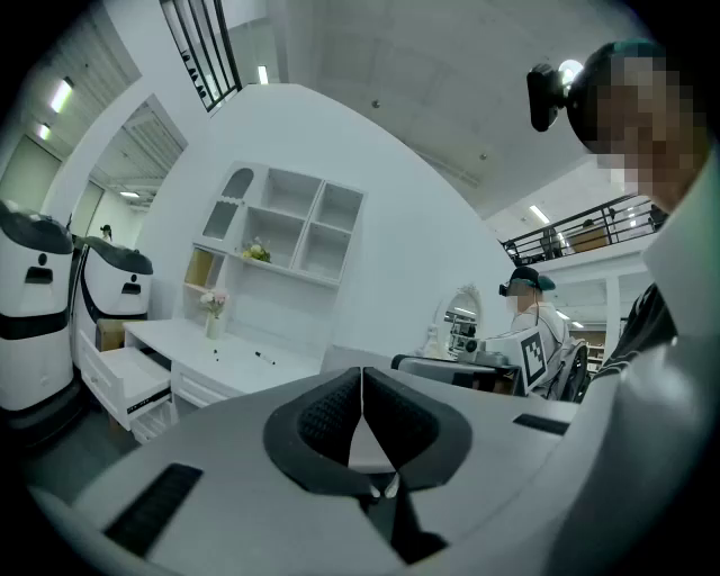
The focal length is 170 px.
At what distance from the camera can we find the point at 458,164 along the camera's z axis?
3.58 m

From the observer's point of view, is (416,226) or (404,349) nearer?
(404,349)

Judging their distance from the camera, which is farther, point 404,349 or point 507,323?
point 507,323

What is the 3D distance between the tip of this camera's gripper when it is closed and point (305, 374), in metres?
0.90

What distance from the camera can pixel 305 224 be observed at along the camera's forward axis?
974 millimetres

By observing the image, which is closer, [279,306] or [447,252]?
[279,306]

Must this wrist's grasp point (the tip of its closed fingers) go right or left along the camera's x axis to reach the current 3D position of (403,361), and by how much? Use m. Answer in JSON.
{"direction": "right", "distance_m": 0.035}

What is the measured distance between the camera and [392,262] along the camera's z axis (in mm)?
1308

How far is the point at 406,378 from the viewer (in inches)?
3.64

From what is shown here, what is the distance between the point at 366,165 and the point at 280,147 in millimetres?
831

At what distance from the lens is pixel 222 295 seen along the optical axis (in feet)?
2.65

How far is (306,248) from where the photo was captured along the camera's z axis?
1074 millimetres

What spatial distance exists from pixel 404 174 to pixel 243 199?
1.39 metres

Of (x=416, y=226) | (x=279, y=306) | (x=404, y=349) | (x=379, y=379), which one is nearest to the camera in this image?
(x=379, y=379)

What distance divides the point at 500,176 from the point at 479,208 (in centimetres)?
126.9

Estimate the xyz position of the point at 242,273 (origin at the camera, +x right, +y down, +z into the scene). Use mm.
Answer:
(-864, -88, 1099)

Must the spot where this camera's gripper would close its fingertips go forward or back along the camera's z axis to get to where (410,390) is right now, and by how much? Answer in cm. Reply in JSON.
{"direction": "back", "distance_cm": 3.6}

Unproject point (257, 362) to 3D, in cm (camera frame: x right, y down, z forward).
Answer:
(-54.4, 40.5, 77.0)

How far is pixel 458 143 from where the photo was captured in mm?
3173

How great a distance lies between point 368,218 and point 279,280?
832 millimetres

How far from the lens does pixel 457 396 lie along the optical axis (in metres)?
0.07

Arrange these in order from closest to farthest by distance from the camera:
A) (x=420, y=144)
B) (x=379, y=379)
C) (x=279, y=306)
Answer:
(x=379, y=379) → (x=279, y=306) → (x=420, y=144)

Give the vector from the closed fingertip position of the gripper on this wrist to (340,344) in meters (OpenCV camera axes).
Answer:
(-0.151, 0.365, 1.055)

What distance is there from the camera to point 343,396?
0.09 m

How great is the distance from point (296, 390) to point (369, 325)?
1177 millimetres

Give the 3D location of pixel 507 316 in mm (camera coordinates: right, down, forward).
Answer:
(1614, 337, 1507)

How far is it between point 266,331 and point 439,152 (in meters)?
5.12
